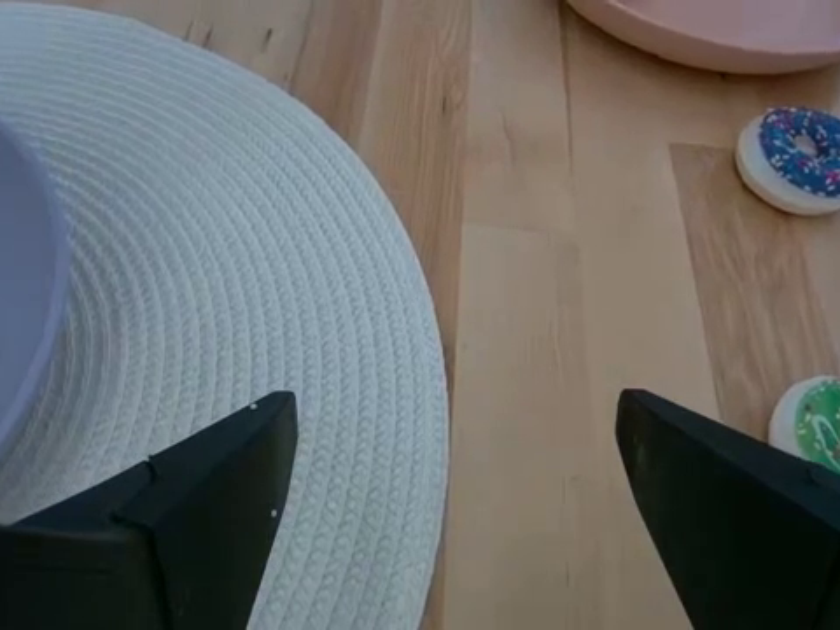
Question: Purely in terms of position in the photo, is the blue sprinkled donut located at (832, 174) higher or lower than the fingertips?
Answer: Higher.

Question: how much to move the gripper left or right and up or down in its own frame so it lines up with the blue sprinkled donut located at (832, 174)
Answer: Right: 0.150 metres, up: 0.035 metres.

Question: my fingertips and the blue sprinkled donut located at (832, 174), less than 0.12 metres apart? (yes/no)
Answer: No.

